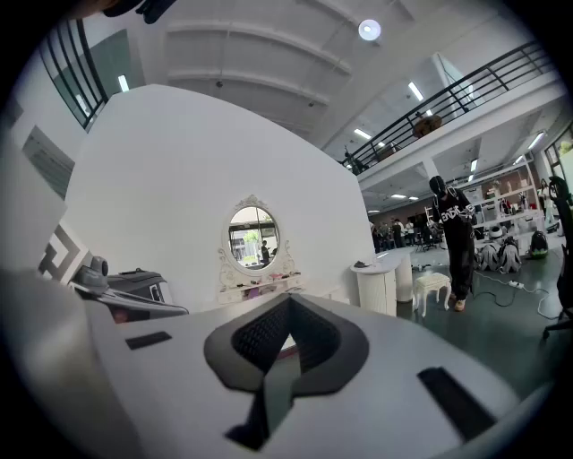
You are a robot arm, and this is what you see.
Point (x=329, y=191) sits 1643 millimetres from the camera.
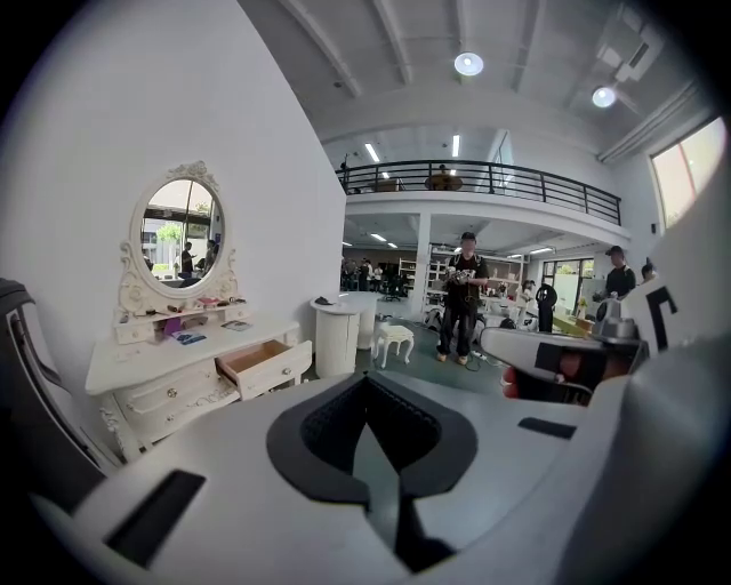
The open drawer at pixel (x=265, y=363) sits 577 millimetres from the camera.
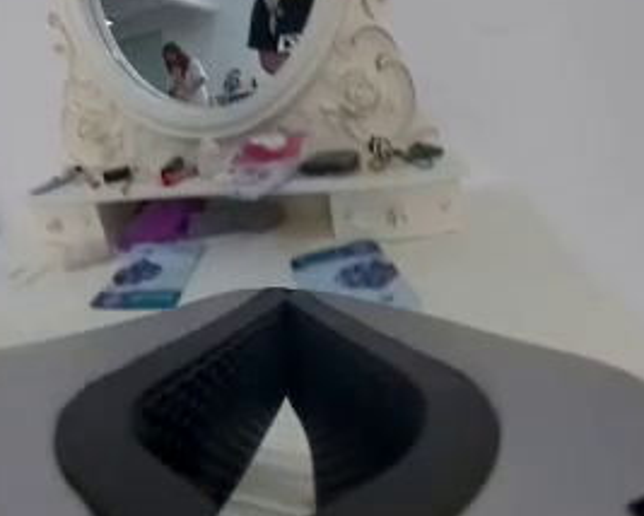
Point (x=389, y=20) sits 442 millimetres from the camera.
